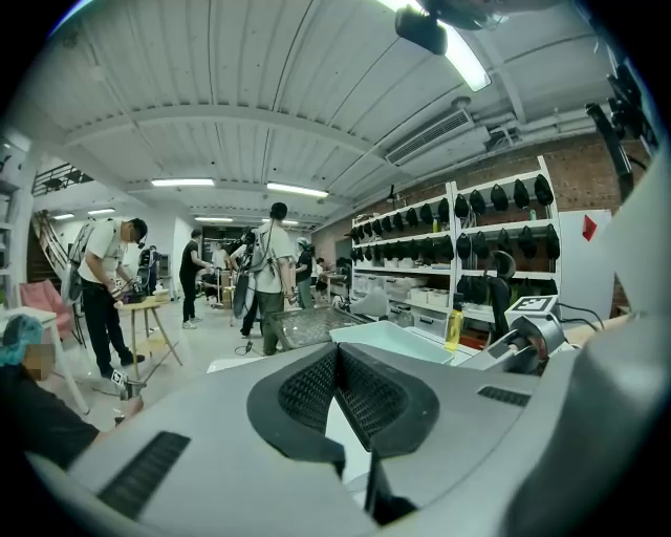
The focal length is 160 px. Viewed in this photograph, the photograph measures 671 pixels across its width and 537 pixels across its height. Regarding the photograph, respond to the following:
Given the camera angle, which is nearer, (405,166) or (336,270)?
(405,166)

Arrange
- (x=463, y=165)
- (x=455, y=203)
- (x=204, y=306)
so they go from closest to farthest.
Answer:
(x=455, y=203), (x=463, y=165), (x=204, y=306)

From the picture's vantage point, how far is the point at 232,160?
233.2 centimetres

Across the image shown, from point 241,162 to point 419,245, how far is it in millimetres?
3363

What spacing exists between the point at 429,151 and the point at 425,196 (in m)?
0.888

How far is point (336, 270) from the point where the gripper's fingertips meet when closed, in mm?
4881

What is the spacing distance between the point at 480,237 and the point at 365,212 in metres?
3.163

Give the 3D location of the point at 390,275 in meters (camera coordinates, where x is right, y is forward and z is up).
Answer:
(0.936, 2.613, -0.157)

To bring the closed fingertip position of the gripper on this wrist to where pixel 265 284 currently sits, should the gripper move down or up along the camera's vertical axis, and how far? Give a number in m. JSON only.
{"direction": "down", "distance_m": 0.133}

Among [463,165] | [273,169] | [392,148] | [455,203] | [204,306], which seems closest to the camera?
[455,203]

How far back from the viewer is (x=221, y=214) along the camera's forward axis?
4255 mm

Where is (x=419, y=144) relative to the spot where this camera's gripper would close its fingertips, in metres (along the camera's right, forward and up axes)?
(1.148, 1.596, 1.726)

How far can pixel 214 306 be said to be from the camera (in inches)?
131.60

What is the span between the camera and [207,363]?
1.343 metres

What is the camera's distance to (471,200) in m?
1.275

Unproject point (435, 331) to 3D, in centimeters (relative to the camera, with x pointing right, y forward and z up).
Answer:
(123.0, 168.1, -81.1)

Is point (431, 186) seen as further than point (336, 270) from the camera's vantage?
No

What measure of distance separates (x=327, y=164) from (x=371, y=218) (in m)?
1.359

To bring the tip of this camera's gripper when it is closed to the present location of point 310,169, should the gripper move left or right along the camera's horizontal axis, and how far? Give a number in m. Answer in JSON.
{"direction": "left", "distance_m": 0.507}

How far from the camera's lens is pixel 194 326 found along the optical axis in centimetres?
214.5

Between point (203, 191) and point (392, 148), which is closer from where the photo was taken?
point (392, 148)

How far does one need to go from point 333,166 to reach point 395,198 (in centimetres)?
136.6

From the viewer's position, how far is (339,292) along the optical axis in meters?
4.906

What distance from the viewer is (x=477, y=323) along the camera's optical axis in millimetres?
1678

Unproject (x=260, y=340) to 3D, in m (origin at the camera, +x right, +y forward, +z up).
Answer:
(-1.110, 2.104, -1.104)

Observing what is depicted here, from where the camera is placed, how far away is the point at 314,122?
167.9 centimetres

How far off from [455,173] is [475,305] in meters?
2.047
